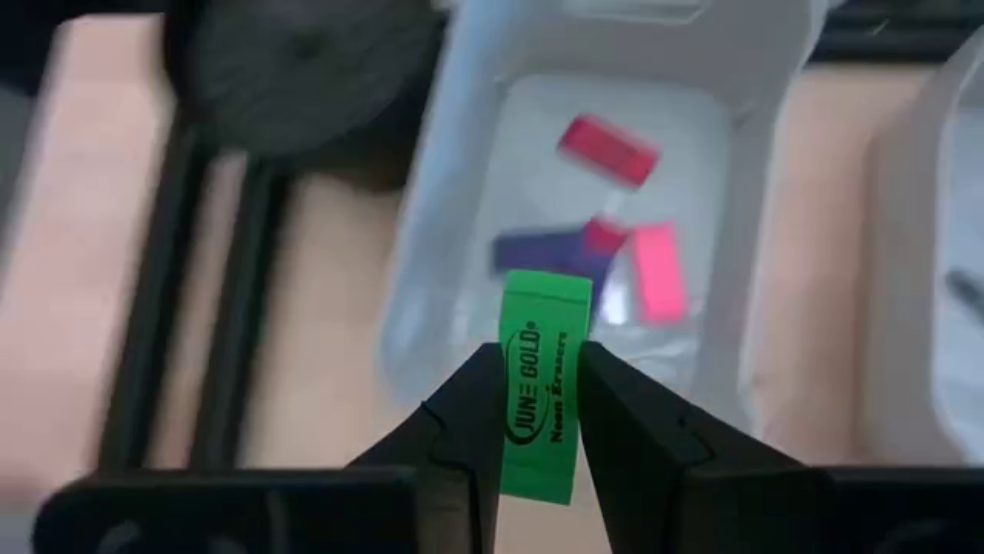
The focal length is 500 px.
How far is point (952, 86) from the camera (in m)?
0.188
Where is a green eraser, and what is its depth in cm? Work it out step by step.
Location: (545, 370)
Opposite edges: (526, 497), (550, 272)
Size in pixels = √((550 - 526)² + (497 - 272)²) = 226 px
True size ≈ 4.9 cm
Distance = focal length · true size / size in pixels = 500 · 4.9 / 226 = 10.8 cm
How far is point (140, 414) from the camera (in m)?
0.262
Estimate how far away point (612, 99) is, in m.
0.264
